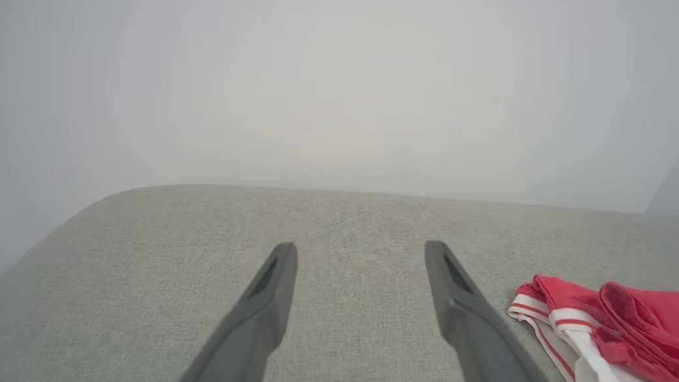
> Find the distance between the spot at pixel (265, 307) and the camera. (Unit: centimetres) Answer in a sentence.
Measured from the camera, the spot at pixel (265, 307) is 7.8 cm away.
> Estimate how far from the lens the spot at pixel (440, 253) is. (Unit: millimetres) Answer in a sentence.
The camera sees the spot at pixel (440, 253) at a depth of 90 mm.
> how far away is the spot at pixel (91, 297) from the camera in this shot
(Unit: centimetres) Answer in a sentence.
Measured from the camera, the spot at pixel (91, 297) is 25.6 cm away.
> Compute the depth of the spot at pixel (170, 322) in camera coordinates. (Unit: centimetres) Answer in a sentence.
Looking through the camera, the spot at pixel (170, 322) is about 23.0 cm away.
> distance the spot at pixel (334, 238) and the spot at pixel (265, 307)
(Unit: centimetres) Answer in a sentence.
In the real scene, the spot at pixel (334, 238) and the spot at pixel (265, 307) are separated by 22.7 cm, point to point.
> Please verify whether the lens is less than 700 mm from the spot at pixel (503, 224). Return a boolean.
True
